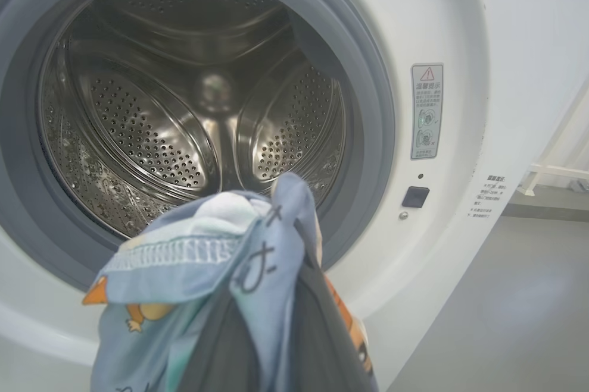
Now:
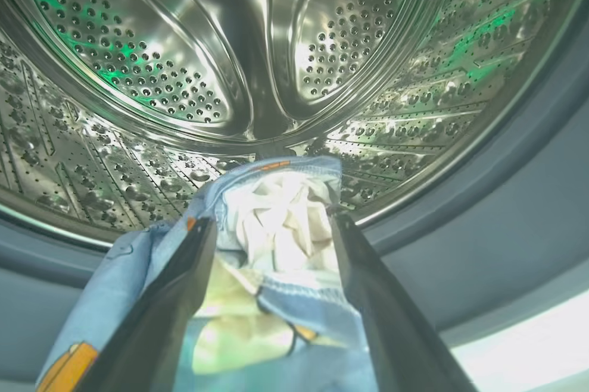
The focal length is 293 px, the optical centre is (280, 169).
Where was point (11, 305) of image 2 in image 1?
[103, 253]
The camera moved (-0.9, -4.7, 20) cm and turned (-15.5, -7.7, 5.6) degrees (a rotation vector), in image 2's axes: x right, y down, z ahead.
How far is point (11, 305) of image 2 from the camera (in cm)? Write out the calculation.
Match in image 1: (103, 253)
Lens distortion: too large to triangulate
Depth ≈ 12.8 cm
